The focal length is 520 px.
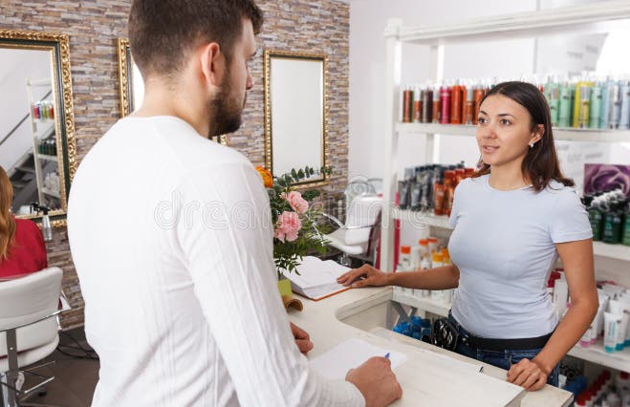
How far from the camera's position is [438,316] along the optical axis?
8.27 ft

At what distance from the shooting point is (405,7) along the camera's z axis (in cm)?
475

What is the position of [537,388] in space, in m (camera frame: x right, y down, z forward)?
(0.55, 0.46, 1.30)

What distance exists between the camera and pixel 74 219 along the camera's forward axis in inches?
32.8

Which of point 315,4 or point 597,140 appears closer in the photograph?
point 597,140

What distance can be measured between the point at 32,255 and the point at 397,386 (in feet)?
7.63

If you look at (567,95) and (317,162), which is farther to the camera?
(317,162)

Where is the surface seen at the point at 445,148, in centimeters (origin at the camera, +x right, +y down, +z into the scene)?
(112, -47, 450)

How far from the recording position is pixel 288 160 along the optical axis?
492 centimetres

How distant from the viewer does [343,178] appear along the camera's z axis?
544cm

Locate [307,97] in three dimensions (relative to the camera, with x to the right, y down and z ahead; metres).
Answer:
(-0.07, -1.00, 4.94)

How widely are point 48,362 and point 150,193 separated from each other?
320cm

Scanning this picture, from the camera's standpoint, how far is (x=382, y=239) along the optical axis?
8.59 feet

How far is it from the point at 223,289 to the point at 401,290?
1985mm

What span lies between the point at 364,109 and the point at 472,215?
3.70 meters

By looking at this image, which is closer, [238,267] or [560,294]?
[238,267]

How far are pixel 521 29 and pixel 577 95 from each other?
33 centimetres

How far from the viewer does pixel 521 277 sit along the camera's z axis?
59.8 inches

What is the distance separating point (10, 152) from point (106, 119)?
651mm

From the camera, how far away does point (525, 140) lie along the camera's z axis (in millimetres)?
1583

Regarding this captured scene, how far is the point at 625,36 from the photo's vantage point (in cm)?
507

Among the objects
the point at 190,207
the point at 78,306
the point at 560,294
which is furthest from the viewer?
the point at 78,306

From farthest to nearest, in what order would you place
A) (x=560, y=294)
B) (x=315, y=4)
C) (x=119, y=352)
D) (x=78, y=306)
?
(x=315, y=4) → (x=78, y=306) → (x=560, y=294) → (x=119, y=352)
